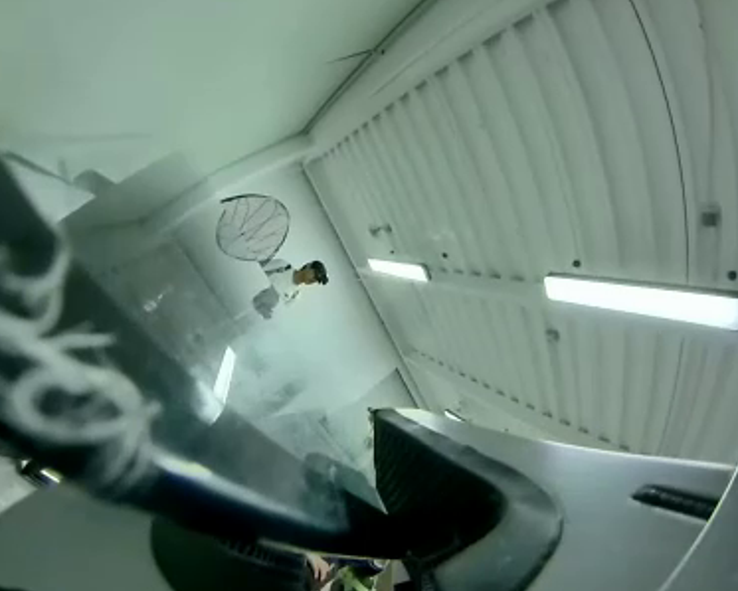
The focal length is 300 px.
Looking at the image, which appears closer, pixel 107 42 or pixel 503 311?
pixel 107 42

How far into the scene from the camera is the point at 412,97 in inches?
80.44

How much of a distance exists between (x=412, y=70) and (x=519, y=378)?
315.3cm

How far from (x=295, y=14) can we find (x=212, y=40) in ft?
1.148

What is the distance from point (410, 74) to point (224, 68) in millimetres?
1296

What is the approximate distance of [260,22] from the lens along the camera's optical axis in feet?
2.624

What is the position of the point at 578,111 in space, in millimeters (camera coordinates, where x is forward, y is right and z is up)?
(1231, 1119, 932)

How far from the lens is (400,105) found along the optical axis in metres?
2.183

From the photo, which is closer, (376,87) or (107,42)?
(107,42)

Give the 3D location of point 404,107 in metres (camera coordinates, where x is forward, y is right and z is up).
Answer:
(2.165, 0.313, 1.530)

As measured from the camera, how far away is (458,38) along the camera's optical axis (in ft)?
4.236

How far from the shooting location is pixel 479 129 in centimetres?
179.3

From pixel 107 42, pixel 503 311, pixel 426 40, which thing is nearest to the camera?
pixel 107 42

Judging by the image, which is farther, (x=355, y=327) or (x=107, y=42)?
(x=355, y=327)

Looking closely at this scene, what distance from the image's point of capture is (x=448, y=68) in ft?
5.411

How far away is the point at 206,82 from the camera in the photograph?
1.009 meters

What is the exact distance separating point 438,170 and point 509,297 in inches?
47.51

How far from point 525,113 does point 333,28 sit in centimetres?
117.4

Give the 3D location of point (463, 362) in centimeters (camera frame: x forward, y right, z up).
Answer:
(400.8, 129.9, -92.7)

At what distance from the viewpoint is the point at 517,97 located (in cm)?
144.9

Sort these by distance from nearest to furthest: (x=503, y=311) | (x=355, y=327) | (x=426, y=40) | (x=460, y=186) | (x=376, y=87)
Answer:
(x=426, y=40)
(x=376, y=87)
(x=460, y=186)
(x=503, y=311)
(x=355, y=327)

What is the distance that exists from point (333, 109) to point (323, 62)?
0.964 metres

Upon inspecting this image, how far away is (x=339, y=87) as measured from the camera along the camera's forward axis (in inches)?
81.54
